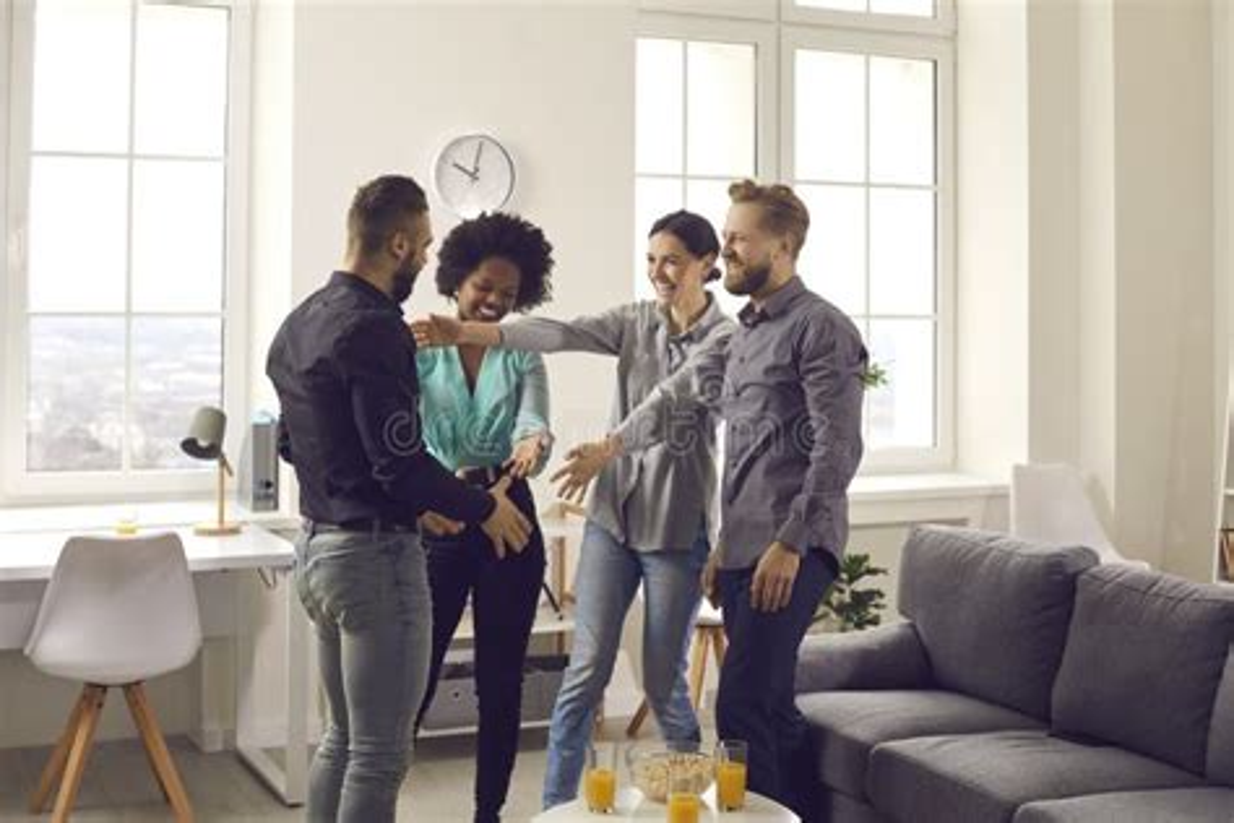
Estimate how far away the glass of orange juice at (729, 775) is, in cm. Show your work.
Endpoints: (731, 739), (731, 811)
Real span ≈ 12.6 cm
Span in the image = 811 − 739 = 72 px
Focal length ≈ 1570 px
Distance = focal length × real span / span in the image = 1570 × 12.6 / 72 = 274.8 cm
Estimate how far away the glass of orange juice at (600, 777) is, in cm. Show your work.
Endpoints: (603, 741), (598, 813)
Real span ≈ 12.8 cm
Span in the image = √((603 − 598)² + (813 − 741)²) = 72 px
Distance = focal length × real span / span in the image = 1570 × 12.8 / 72 = 279.1 cm
